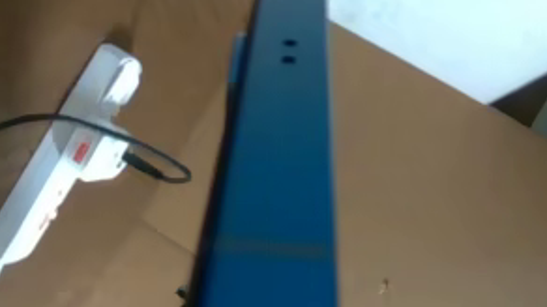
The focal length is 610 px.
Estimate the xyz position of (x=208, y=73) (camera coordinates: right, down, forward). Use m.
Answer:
(-0.091, -0.112, 0.844)

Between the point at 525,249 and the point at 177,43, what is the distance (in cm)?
55.2

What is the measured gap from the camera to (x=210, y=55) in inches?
31.80

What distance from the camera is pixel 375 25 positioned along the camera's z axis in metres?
0.833

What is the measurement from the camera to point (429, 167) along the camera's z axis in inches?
34.55

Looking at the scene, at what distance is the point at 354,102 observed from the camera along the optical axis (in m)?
0.899

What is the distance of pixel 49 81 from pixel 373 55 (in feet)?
1.807

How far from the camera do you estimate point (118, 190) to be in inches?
30.13

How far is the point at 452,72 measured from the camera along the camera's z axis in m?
0.837

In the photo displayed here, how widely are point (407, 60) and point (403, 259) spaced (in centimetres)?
28.5

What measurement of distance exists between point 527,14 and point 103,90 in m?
0.402

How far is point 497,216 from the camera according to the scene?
2.829 ft

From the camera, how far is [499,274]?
0.858 m

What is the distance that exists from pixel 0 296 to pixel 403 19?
1.819ft

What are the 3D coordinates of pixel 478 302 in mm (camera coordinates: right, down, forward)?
(282, 204, 859)

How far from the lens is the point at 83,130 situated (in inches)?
19.19

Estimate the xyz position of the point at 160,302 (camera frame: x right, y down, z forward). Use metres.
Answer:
(-0.170, 0.222, 0.919)

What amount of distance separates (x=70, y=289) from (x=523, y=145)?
0.653 metres
